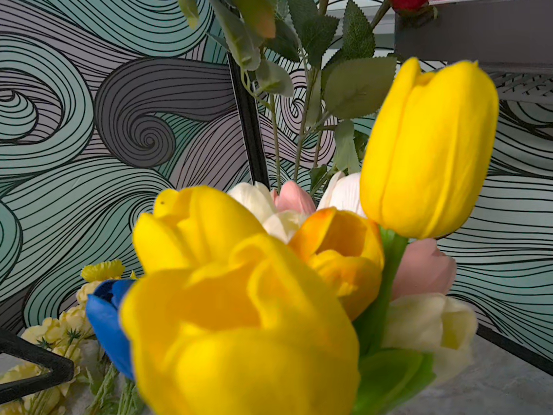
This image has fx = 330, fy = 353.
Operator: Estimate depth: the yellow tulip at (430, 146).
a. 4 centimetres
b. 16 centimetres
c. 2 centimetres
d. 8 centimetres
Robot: d
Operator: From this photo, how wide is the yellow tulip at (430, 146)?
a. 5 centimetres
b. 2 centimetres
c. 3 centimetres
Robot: c
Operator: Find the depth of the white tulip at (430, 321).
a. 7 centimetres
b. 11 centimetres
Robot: b
